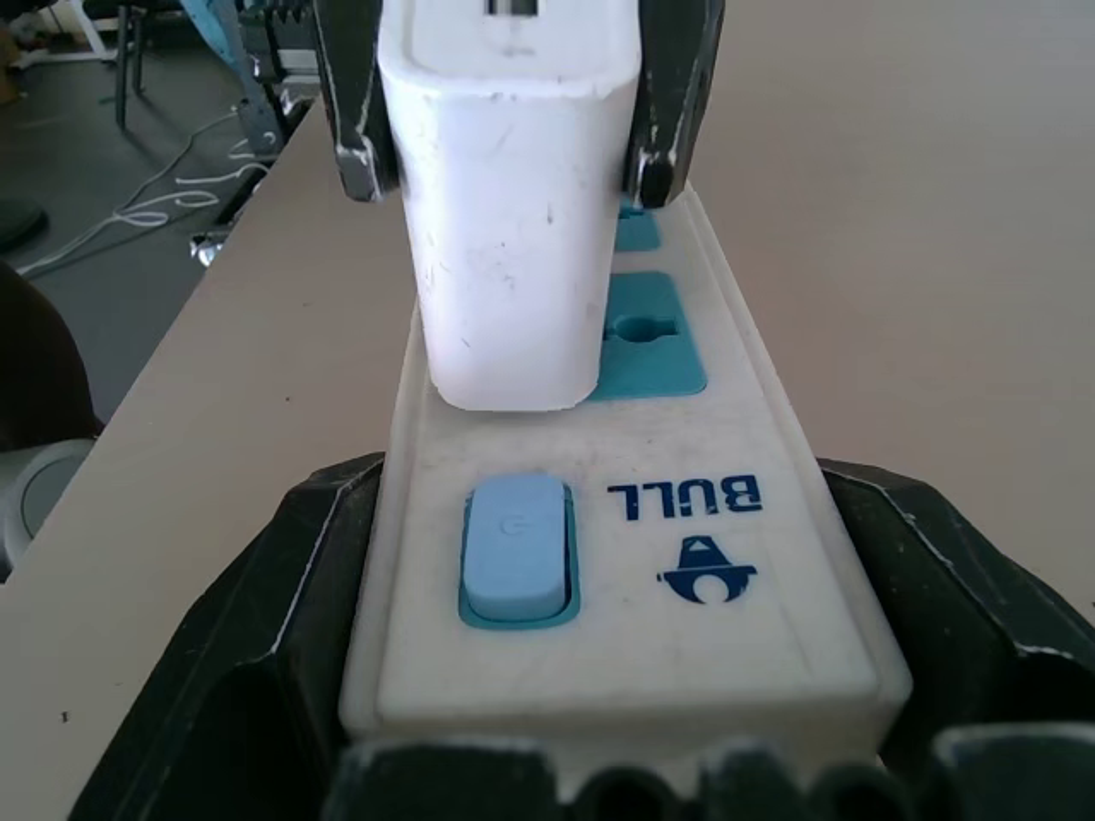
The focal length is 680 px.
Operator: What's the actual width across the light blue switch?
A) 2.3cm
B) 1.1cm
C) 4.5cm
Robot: B
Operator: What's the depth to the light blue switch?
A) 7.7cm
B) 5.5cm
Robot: A
